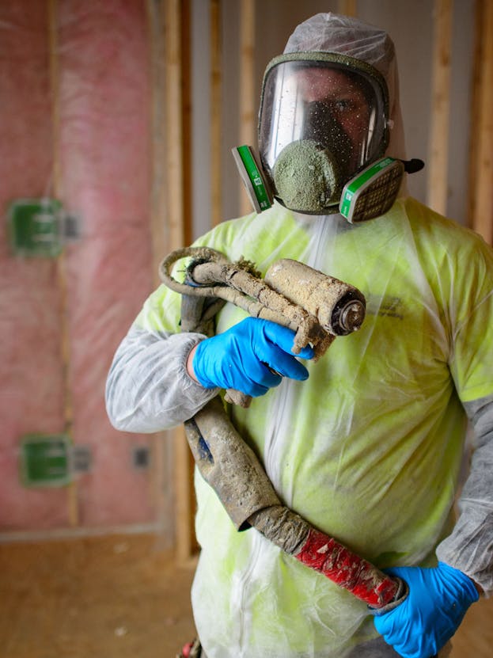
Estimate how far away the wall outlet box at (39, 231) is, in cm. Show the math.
Edges: (7, 227), (80, 227)
Actual span ≈ 30.0 cm
Apparent span = 80 − 7 = 73 px
Focal length ≈ 700 px
Depth = focal length × actual span / apparent span = 700 × 30.0 / 73 = 287.7 cm
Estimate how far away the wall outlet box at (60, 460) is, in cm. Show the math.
Edges: (19, 460), (92, 460)
Actual span ≈ 31.9 cm
Apparent span = 92 − 19 = 73 px
Depth = focal length × actual span / apparent span = 700 × 31.9 / 73 = 305.9 cm
